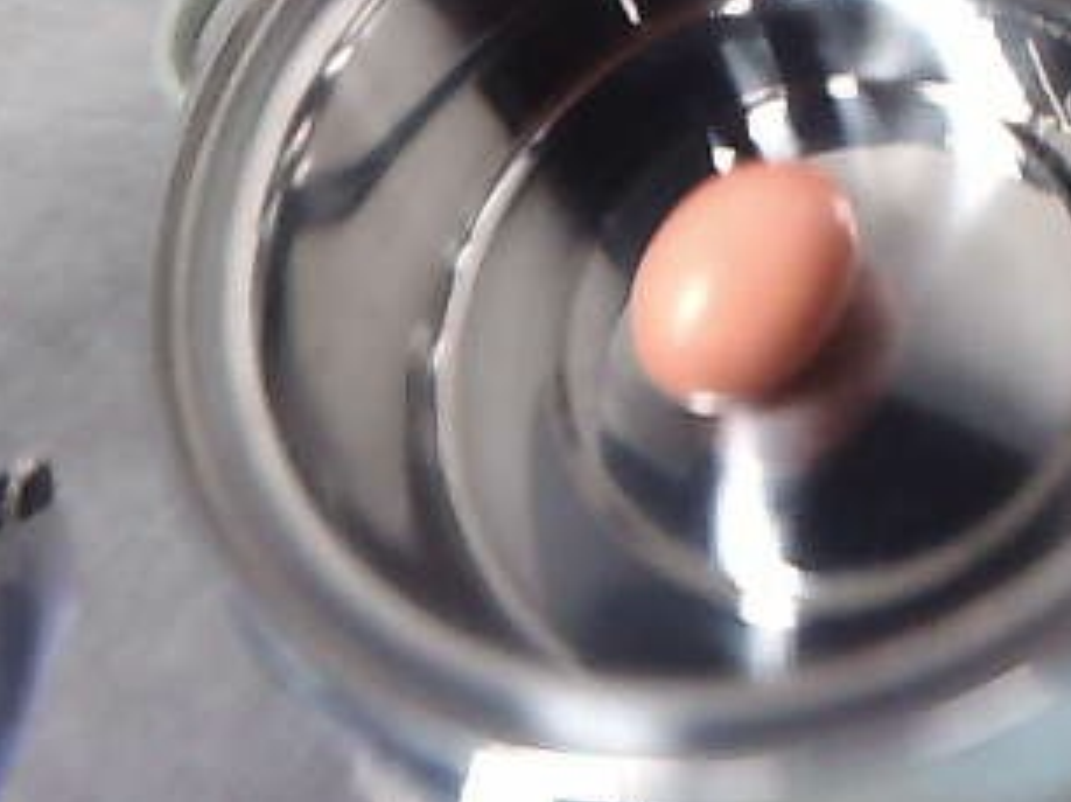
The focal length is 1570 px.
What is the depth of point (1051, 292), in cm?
35.7
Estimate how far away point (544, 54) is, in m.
0.37
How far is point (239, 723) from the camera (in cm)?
41.4
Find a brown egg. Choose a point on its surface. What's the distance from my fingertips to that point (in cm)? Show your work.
Where the fingertips would meet: pixel (621, 506), depth: about 13.4 cm
Brown egg: pixel (747, 274), depth: about 32.4 cm
Forward = object depth - fingertip depth = 32.4 - 13.4 = 19.0 cm
Right of the fingertips: about 2.6 cm
Down from the fingertips: about -1.1 cm
Straight-line distance = sqrt(forward^2 + right^2 + down^2) = sqrt(19.0^2 + 2.6^2 + (-1.1)^2) = 19.2 cm
